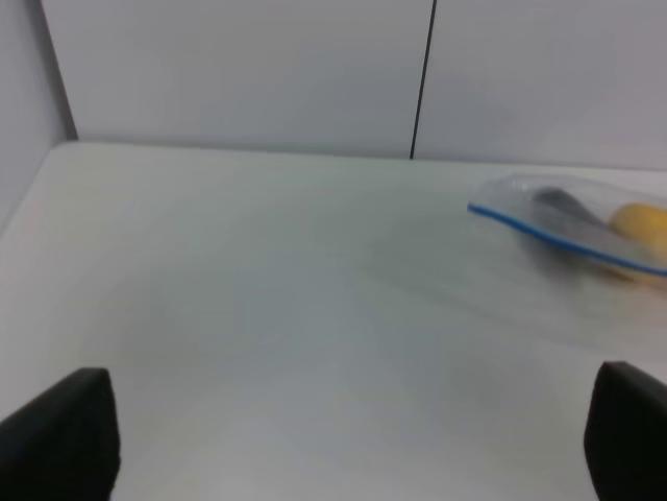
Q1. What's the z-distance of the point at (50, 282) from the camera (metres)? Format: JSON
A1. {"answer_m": 0.553}

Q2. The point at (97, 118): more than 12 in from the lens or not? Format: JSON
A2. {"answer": true}

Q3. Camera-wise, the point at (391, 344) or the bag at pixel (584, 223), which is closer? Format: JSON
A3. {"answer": "point at (391, 344)"}

